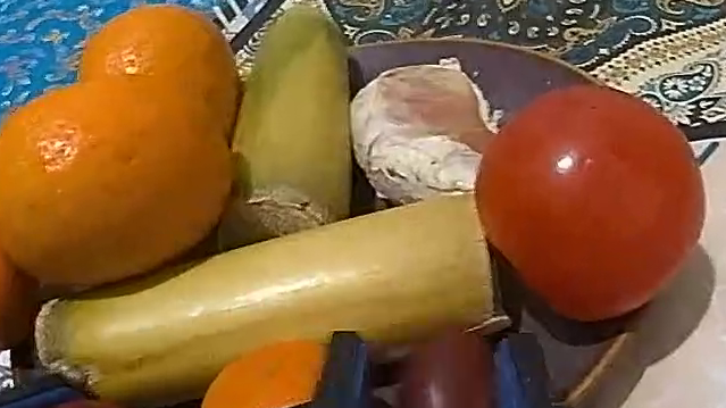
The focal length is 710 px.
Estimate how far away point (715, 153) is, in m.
0.187
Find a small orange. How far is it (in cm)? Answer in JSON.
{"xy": [278, 375], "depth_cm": 12.9}
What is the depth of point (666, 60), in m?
0.221
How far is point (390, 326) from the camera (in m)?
0.146
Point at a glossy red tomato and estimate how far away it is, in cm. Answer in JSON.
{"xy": [589, 180], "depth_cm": 13.0}
